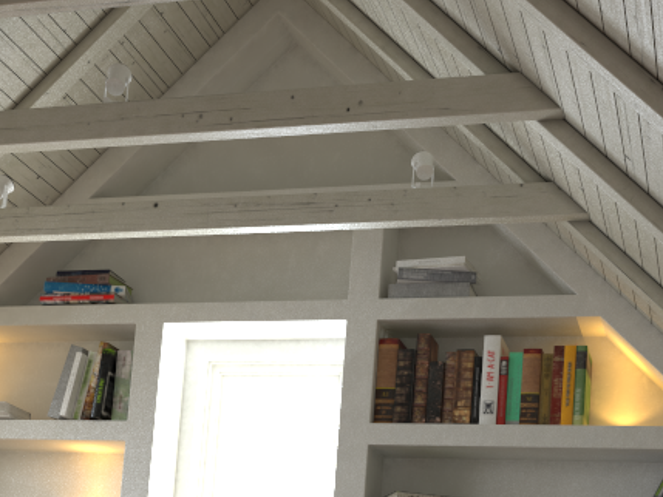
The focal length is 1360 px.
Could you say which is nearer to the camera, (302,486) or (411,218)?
(411,218)

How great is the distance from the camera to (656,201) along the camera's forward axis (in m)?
2.90

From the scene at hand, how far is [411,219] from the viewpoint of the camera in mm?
3640

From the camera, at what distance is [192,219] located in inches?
150

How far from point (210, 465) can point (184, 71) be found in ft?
4.18

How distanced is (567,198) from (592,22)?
1179 mm

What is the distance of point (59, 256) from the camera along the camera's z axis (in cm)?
468

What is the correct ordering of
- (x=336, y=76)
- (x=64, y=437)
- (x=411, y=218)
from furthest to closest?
(x=336, y=76) > (x=64, y=437) > (x=411, y=218)

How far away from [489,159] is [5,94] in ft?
4.63

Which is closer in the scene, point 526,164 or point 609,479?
point 526,164

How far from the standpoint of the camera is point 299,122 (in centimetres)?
313

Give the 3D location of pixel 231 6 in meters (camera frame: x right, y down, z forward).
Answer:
(-0.32, -0.74, 4.54)

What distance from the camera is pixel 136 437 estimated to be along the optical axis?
4237 mm

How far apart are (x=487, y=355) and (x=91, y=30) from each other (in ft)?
4.91

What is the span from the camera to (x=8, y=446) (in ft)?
14.8

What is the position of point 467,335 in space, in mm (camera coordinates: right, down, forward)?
(418, 268, 4248)

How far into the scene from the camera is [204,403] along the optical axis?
4511mm

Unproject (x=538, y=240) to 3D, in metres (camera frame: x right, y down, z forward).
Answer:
(0.60, -0.02, 4.09)

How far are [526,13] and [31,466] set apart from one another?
2.67 m

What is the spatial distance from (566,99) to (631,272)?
745 mm

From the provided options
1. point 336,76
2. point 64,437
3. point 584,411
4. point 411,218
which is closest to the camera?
point 411,218

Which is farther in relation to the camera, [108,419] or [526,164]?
[108,419]

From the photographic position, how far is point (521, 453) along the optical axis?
3.98 m
